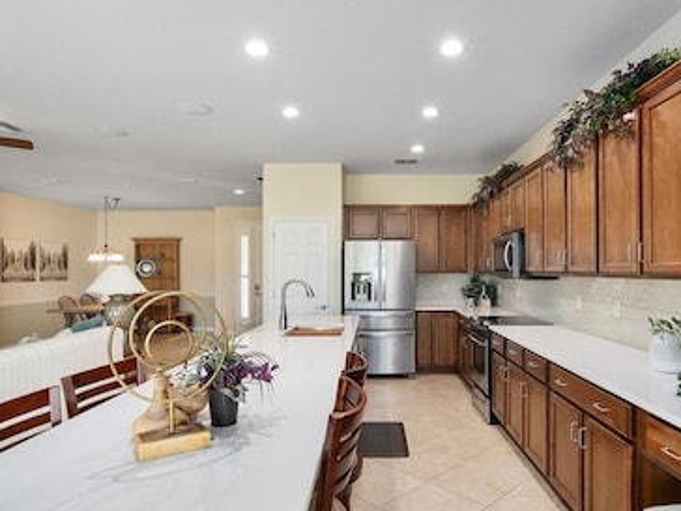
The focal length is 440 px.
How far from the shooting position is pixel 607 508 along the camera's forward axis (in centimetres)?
189

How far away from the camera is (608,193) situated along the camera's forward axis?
244 centimetres

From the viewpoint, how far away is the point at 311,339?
337 centimetres

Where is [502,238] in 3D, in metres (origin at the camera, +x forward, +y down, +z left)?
(4.31, -0.16, -1.67)

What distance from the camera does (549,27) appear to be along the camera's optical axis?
2473 mm

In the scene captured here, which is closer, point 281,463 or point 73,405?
point 281,463

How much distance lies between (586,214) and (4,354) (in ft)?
12.6

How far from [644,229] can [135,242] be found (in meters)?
10.5

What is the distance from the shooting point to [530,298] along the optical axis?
4.53 metres

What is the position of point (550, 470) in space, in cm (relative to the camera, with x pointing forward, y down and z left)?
(251, 131, -130)

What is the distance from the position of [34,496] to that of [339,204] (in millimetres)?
4828

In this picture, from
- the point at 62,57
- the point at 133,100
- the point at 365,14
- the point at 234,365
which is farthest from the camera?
the point at 133,100

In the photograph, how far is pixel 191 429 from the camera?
140 centimetres

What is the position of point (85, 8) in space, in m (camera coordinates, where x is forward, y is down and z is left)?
(2.56, -1.30, 1.32)

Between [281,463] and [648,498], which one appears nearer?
[281,463]

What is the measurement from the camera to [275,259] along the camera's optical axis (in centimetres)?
575

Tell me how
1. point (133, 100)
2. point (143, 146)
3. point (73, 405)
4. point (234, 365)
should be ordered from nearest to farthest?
point (234, 365) < point (73, 405) < point (133, 100) < point (143, 146)

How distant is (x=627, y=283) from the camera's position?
8.90ft

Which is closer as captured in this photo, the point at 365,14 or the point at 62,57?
the point at 365,14

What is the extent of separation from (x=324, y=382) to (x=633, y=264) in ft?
5.66

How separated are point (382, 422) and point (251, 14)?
3358 millimetres

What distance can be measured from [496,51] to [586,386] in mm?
2111

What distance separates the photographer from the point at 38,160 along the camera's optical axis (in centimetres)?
603
